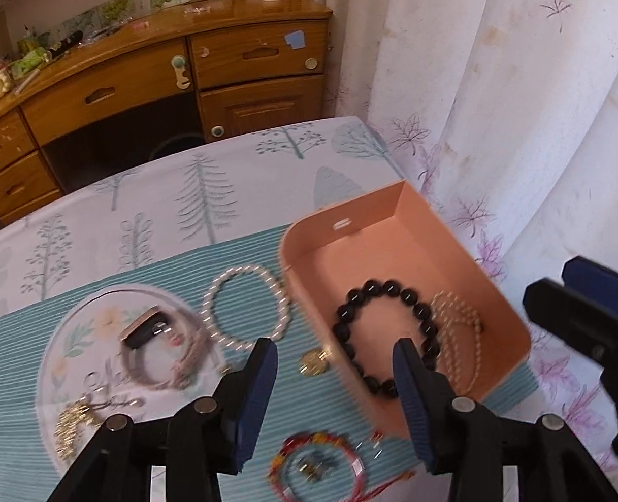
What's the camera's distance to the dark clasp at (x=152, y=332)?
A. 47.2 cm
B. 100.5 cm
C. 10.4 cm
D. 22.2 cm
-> D
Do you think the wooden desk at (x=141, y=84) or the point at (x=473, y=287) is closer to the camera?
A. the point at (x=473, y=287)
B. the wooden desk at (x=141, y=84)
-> A
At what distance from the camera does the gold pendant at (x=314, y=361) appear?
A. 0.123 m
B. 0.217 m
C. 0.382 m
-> B
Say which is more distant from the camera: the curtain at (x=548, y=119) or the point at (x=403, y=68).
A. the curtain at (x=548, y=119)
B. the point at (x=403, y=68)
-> B
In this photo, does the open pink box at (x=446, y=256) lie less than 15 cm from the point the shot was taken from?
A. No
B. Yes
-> A
